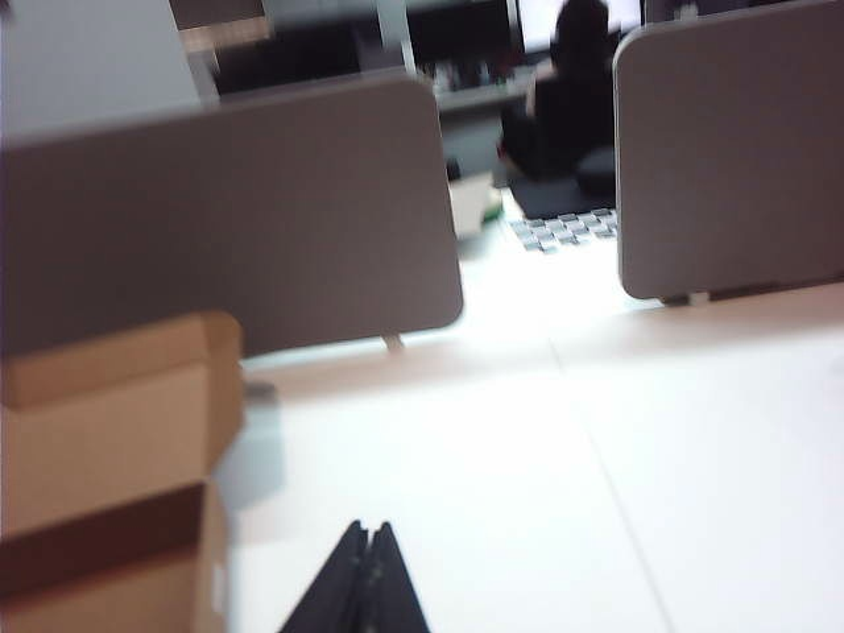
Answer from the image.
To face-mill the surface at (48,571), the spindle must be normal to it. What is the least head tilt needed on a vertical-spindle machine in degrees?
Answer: ~86°
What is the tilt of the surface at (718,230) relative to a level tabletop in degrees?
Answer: ~87°
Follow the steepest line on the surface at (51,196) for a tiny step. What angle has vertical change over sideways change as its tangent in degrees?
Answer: ~88°
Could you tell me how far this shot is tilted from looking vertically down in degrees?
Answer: ~64°
